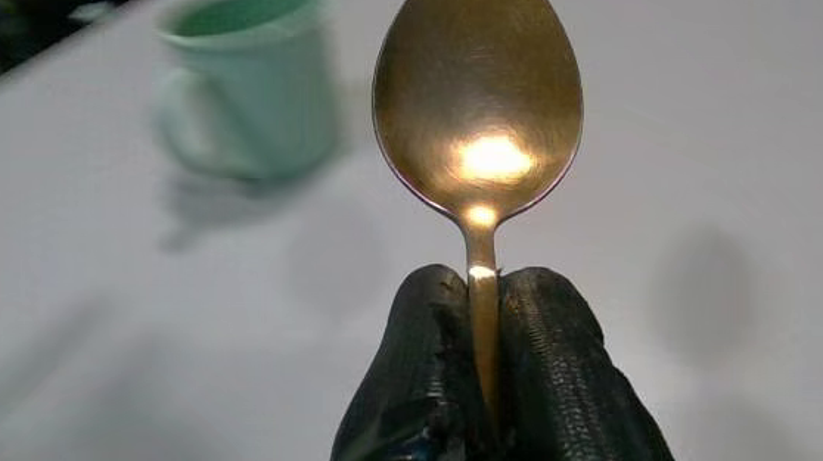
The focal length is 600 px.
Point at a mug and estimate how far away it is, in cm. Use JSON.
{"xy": [247, 105], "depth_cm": 27.5}
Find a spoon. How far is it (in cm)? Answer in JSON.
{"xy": [475, 86], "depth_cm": 12.2}
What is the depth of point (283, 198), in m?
0.305
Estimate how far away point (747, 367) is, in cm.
20.9
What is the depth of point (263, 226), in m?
0.289
